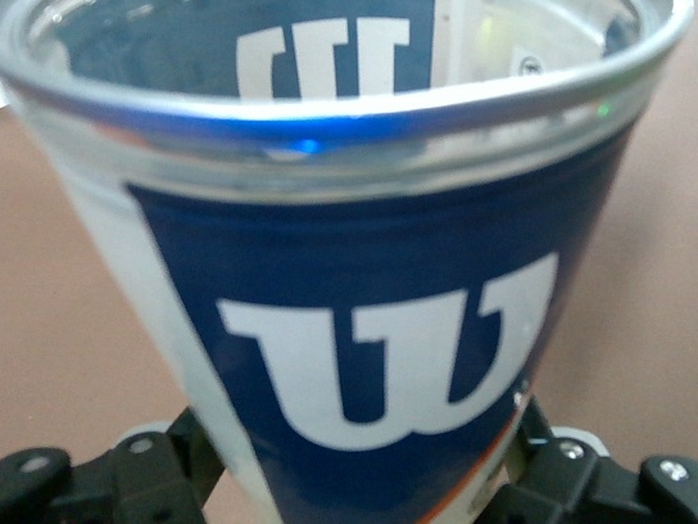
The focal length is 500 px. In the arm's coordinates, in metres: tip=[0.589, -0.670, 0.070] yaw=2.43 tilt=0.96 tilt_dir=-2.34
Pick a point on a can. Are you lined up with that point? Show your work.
Can: at (331, 131)
Where the gripper would land if lowered straight down: (367, 496)
Offset right in the picture ≈ -0.008 m
Offset up in the picture ≈ -0.029 m, after correcting for the viewing angle (in raw pixels, the point is above the landing spot)
Picture right, in the arm's axes = (cos(yaw), sin(yaw)) = (cos(2.43), sin(2.43)) = (-0.757, 0.653)
Picture up, in the arm's axes = (-sin(yaw), cos(yaw)) = (-0.653, -0.757)
Move = offset right × picture right + offset up × picture up = -0.008 × (-0.757, 0.653) + (-0.029) × (-0.653, -0.757) = (0.025, 0.017) m
New position = tip + move = (0.589, -0.670) + (0.025, 0.017) = (0.614, -0.653) m
Length of the move = √(0.025² + 0.017²) = 0.030 m
Lined up (within 0.02 m)? 0.030 ≥ 0.02, so no
